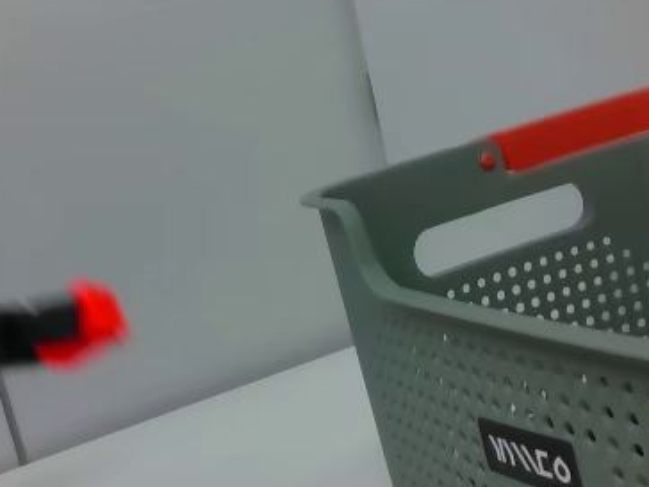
The z-distance from the camera to the point at (535, 257) is 600 mm.
The z-distance from the camera to the point at (377, 370) is 503 mm.
The z-distance from the camera to the point at (268, 173) is 924 mm.
The z-distance from the camera to the storage bin at (616, 395) is 340 mm.
The z-distance from the camera to the point at (213, 255) is 915 mm.
The z-distance from the camera to the point at (603, 361) is 338 mm.
